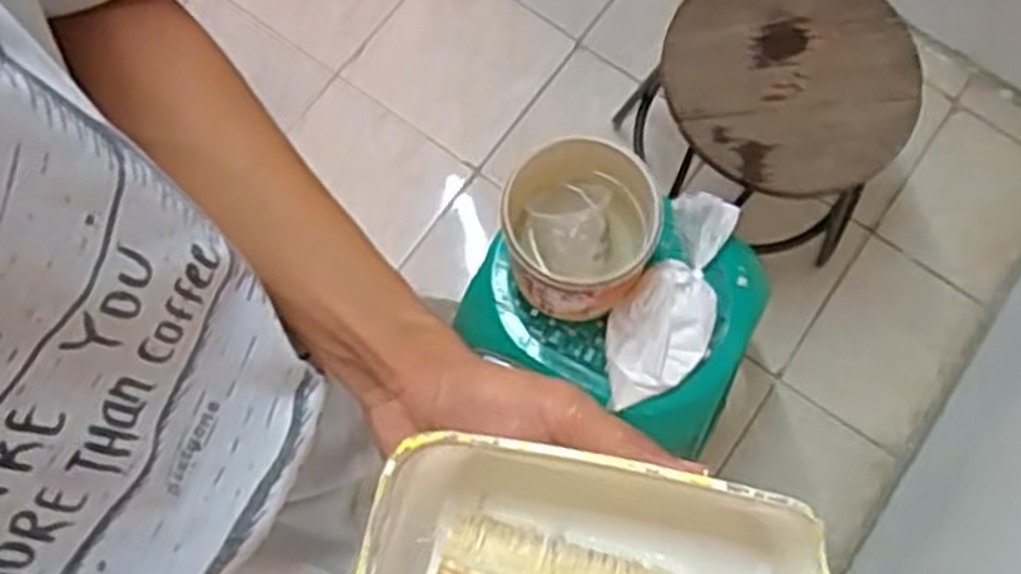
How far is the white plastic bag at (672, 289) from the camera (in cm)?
104.7
